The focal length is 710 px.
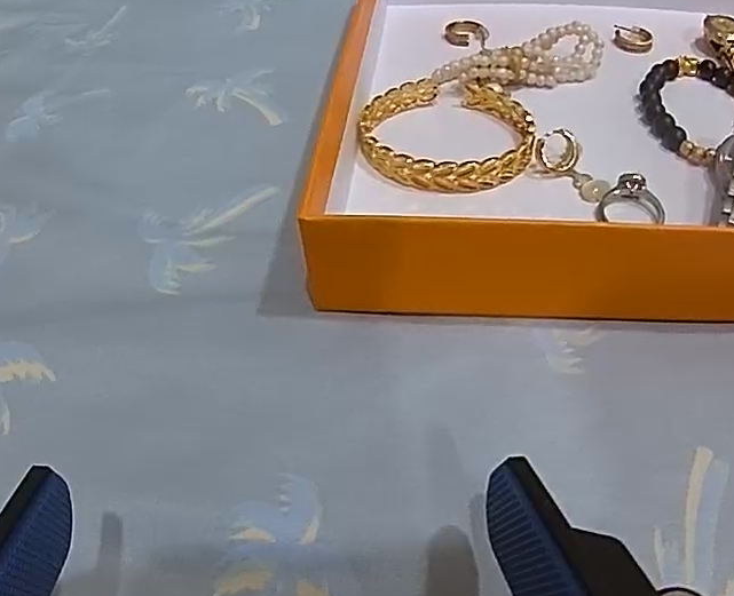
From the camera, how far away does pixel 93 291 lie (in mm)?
200

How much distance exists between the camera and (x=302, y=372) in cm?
17.2

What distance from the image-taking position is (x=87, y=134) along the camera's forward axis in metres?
0.268

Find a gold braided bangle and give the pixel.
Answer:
(447, 146)

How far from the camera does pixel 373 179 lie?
0.735ft

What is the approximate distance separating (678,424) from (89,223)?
0.189 meters

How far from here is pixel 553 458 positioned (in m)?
0.149

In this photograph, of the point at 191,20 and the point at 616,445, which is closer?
the point at 616,445

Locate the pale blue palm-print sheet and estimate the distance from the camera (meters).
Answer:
[160, 249], 0.211 meters

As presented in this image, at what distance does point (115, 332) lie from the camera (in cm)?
18.6

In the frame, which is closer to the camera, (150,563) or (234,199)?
(150,563)

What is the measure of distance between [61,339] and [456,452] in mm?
113

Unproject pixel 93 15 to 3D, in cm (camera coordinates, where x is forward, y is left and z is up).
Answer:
(36.8, 15.7, 16.7)

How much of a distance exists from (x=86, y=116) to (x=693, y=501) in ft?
0.883

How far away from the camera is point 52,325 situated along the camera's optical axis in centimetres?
19.0

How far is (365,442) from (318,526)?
2.3cm

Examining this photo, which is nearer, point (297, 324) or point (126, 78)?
point (297, 324)

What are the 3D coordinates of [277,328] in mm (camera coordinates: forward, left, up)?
(182, 23, -8)

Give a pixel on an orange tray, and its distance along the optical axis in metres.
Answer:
(653, 284), 0.164 metres

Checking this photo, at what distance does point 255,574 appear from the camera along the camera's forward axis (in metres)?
0.135
